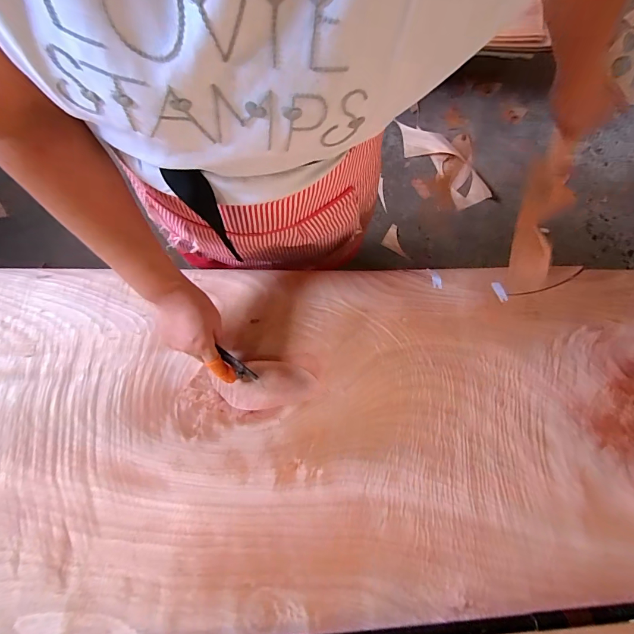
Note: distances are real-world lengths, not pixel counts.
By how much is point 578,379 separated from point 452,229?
92.0cm

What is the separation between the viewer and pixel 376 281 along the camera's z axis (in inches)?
22.14

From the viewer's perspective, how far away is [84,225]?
34.1cm

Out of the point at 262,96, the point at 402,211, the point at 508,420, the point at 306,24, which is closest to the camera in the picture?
the point at 306,24

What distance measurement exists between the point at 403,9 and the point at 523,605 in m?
0.626

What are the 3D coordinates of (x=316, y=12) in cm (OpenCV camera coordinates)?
(0.0, -14.8, 17.5)

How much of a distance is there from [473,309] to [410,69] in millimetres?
398

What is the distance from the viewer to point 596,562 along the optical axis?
456mm

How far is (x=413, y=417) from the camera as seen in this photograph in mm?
506

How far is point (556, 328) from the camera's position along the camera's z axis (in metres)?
0.545

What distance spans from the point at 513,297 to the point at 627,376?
0.183m

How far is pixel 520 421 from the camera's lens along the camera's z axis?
1.657ft

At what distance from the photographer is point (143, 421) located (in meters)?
0.498

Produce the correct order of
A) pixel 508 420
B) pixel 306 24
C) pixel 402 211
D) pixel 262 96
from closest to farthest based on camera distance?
pixel 306 24 → pixel 262 96 → pixel 508 420 → pixel 402 211

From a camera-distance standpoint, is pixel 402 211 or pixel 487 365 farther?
pixel 402 211

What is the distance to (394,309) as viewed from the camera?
1.775 feet

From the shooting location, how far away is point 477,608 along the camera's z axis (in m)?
0.455

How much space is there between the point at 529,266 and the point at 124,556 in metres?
0.692

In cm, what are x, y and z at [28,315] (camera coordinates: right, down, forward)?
(-41.6, -0.2, 52.0)

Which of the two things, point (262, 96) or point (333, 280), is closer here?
point (262, 96)

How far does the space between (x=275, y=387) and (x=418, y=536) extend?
0.268 meters

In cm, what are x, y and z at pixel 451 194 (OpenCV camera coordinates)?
(50.4, -45.9, 135.3)

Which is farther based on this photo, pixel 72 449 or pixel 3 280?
pixel 3 280
